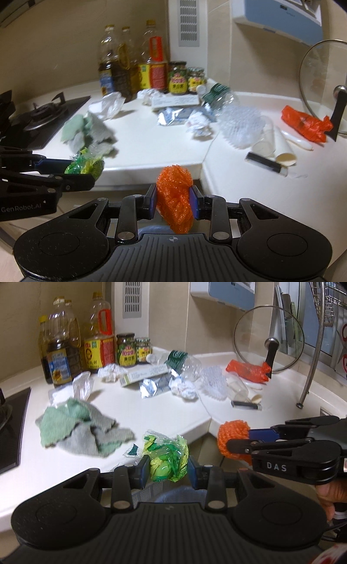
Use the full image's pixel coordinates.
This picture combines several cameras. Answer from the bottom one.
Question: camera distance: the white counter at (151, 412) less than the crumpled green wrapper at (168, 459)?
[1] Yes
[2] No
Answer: 2

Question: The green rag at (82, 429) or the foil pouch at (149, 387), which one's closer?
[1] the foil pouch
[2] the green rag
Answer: 2

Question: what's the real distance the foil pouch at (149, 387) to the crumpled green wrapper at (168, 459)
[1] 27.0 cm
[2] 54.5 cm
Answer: 1

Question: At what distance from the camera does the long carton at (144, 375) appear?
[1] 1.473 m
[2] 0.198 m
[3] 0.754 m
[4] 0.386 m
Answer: 4

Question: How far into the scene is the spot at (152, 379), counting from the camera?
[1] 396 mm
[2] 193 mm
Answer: 1

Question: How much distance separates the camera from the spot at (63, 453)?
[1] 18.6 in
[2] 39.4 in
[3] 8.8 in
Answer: 3

